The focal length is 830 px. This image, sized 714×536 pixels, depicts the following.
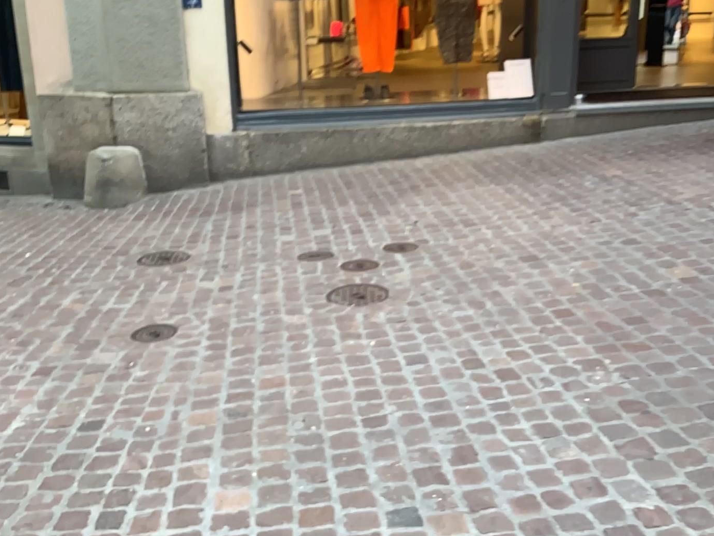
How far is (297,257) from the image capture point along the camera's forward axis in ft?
14.7

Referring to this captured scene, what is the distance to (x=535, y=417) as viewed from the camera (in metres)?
2.63

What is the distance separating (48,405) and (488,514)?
5.42ft

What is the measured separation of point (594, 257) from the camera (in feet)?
13.3

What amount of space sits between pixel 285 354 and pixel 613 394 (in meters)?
1.22

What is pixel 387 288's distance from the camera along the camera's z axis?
390cm

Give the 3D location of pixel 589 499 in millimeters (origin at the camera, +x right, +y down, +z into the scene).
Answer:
(606, 601, 2203)

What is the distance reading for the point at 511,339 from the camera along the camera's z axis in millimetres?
3225

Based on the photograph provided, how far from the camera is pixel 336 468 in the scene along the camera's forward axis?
243 centimetres

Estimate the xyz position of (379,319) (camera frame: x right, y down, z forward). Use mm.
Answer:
(94, 218, 3526)

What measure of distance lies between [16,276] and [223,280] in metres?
1.26

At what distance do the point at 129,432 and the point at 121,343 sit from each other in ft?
2.78

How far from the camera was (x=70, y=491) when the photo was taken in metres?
2.39

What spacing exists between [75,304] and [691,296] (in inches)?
111

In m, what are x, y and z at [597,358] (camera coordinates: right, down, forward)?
(0.85, 0.32, 3.00)

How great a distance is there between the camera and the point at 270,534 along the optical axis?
2.15 meters

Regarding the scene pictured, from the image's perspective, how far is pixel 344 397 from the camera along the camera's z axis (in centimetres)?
286
